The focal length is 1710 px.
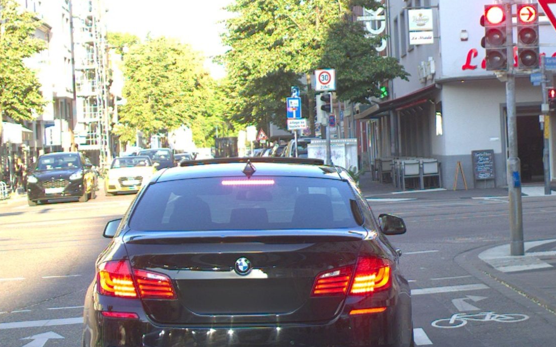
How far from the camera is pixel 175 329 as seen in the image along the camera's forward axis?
29.4 ft

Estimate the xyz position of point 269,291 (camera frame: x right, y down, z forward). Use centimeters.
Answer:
(-4, 61, 889)

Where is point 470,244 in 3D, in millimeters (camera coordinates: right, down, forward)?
(2724, 1009, 24211)

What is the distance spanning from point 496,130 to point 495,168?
1.12m

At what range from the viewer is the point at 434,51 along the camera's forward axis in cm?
5804

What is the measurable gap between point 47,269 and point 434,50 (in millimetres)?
36433

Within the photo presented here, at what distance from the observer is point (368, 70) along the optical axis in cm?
5284

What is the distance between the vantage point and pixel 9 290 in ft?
63.1

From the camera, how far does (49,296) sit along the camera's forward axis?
1837 centimetres

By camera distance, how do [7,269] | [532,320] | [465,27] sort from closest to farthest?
[532,320], [7,269], [465,27]

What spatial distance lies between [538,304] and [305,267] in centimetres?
705

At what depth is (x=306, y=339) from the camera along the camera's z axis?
8.87 meters

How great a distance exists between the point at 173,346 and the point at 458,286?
29.5ft

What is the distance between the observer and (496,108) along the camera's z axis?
50029 mm

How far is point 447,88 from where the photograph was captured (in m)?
51.0

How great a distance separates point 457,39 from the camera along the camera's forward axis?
5002cm

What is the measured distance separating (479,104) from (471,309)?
3508 centimetres

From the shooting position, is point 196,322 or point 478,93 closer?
point 196,322

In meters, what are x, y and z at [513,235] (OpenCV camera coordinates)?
(3.52, 0.92, 25.58)

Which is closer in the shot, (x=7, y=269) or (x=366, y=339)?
(x=366, y=339)

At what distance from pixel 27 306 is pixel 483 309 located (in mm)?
4835

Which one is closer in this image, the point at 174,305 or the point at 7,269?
the point at 174,305

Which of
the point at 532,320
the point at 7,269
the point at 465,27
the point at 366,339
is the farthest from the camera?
the point at 465,27
